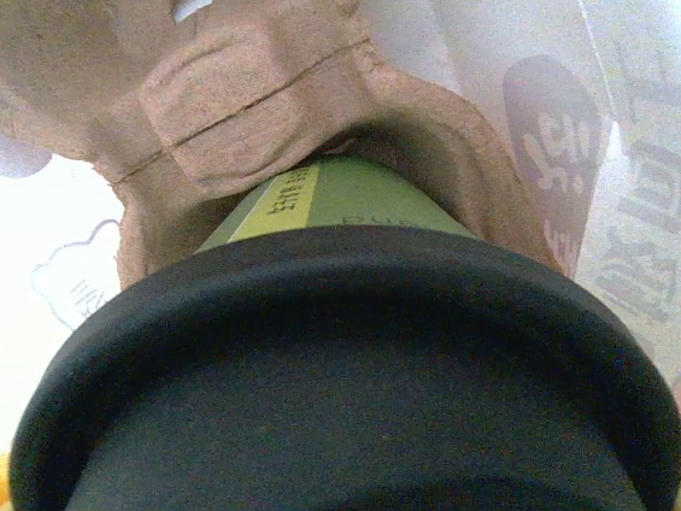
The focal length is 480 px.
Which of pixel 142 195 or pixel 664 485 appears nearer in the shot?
pixel 664 485

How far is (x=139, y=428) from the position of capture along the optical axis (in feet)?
0.174

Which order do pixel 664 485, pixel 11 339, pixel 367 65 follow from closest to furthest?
1. pixel 664 485
2. pixel 367 65
3. pixel 11 339

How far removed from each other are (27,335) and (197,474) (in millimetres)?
180

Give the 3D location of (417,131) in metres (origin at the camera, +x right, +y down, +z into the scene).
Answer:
(0.020, -0.033, 0.127)

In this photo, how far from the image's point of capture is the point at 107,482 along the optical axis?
51 millimetres

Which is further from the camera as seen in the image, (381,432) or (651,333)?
(651,333)

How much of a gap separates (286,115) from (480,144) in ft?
0.174

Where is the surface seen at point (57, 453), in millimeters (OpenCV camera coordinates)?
(-38, 26, 62)

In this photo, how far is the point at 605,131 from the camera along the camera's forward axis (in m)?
0.140

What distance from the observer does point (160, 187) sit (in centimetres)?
13.3

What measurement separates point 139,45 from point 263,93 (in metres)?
0.046

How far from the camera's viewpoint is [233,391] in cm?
5.0

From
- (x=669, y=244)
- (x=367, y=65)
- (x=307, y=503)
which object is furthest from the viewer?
(x=669, y=244)

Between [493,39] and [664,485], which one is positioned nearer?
[664,485]

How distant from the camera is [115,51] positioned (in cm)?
13.4

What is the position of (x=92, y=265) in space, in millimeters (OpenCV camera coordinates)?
(-90, 4, 171)

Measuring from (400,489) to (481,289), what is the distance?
0.024 metres

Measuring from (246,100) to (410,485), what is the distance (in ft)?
0.333

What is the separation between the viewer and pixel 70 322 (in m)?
0.182

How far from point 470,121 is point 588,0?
1.76 inches

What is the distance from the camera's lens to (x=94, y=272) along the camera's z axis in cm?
17.2

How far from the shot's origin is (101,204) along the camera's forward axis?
162mm
